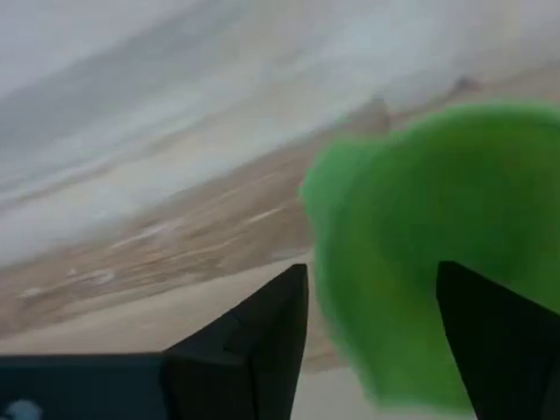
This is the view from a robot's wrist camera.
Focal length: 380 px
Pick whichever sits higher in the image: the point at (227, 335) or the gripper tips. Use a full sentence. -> In the image, the gripper tips appear higher than the point at (227, 335).
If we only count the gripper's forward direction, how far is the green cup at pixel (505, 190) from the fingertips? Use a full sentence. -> Measured along the approach axis, the fingertips are short of the green cup by 12 millimetres.
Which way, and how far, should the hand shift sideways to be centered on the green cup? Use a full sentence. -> To be in line with the green cup, the fingertips should slide 40 millimetres right.
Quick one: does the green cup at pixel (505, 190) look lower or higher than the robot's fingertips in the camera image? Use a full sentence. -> In the camera image, the green cup at pixel (505, 190) appears higher than the robot's fingertips.
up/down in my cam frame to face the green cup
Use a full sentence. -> Per the wrist feed, pointing the jaws at the green cup needs a move up.
